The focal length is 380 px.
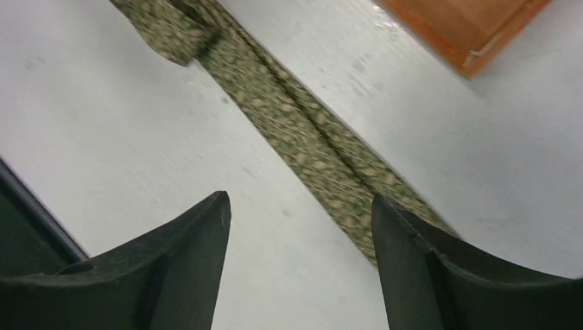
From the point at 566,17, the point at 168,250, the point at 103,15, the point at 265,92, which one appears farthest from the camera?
the point at 103,15

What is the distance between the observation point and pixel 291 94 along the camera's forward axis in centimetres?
25.4

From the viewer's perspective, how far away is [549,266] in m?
0.22

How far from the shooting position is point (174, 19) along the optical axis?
0.25 m

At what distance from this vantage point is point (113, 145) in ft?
1.07

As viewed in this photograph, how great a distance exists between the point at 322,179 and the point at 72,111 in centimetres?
23.5

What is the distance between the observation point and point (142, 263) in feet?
0.26

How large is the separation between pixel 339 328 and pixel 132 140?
0.23 m

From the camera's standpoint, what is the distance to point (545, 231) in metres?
0.22

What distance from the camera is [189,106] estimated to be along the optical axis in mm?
288

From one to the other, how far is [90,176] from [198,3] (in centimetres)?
19.1

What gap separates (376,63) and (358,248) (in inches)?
4.96

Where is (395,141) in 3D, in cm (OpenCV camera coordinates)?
(6.7, -1.5, 23.8)

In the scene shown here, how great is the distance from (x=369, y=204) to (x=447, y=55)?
0.11 metres

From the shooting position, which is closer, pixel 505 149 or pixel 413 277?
pixel 413 277

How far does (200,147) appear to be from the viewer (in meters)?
0.29

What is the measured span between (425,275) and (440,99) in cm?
16.1

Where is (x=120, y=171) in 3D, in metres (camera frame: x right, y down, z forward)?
(-0.148, 0.005, 0.331)

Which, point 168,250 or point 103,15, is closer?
point 168,250

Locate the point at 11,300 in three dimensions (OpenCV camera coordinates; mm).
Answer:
(-32, 16, 45)

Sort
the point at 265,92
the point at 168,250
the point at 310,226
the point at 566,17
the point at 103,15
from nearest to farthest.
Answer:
the point at 168,250, the point at 566,17, the point at 265,92, the point at 310,226, the point at 103,15

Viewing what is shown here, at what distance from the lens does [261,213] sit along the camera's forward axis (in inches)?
11.36

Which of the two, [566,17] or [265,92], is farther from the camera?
[265,92]
